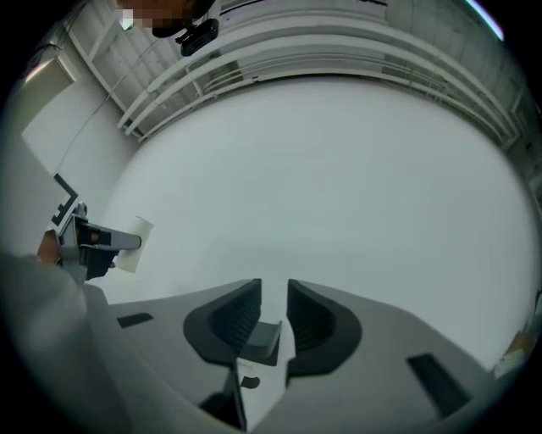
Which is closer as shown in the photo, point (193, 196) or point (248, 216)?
point (248, 216)

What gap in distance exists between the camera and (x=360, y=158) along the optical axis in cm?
26.9

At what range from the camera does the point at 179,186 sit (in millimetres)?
413

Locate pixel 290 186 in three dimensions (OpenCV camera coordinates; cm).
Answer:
(4.1, -6.5, 28.1)

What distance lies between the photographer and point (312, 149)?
317mm

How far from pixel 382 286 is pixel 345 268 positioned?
0.251ft

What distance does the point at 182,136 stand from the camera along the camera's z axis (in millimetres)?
696

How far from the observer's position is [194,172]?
42.2 centimetres

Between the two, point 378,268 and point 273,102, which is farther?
point 273,102

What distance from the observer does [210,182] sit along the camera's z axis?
0.365 metres

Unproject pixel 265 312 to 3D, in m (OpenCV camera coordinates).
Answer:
(-0.013, 0.168, 0.192)

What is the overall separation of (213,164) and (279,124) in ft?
0.934

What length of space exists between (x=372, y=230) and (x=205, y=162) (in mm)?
545

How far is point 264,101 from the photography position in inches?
23.63

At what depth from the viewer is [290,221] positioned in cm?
24.8

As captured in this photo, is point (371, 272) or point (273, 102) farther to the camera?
point (273, 102)

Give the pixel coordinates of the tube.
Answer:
[142,231]

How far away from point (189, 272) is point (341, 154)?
0.475 meters
